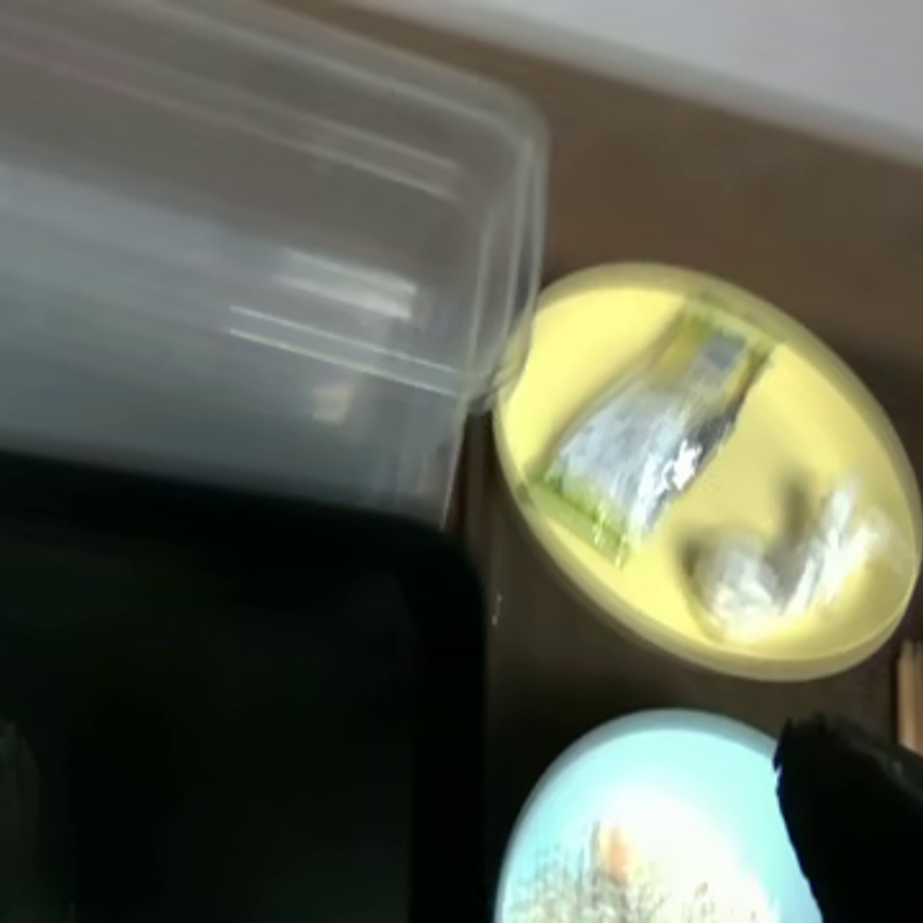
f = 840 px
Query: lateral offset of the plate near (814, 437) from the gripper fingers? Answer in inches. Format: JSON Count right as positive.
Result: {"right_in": 7.2}
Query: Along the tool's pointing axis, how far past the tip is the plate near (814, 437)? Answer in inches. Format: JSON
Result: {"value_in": 10.4}
